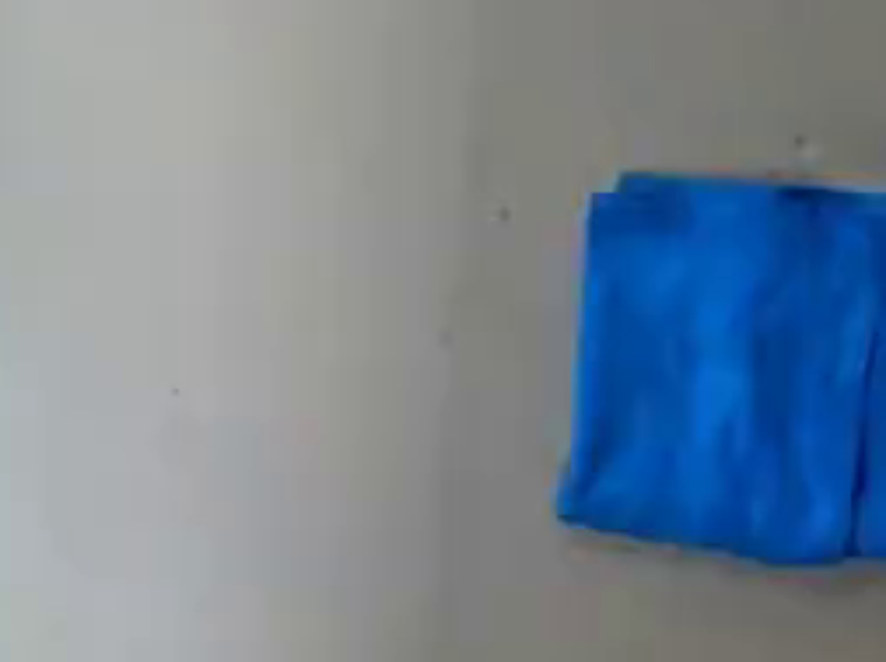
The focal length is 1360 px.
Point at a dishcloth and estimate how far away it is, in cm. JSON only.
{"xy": [793, 366], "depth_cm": 55.3}
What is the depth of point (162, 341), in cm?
56.3
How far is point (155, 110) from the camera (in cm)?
55.0
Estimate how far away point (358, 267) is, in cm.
55.8
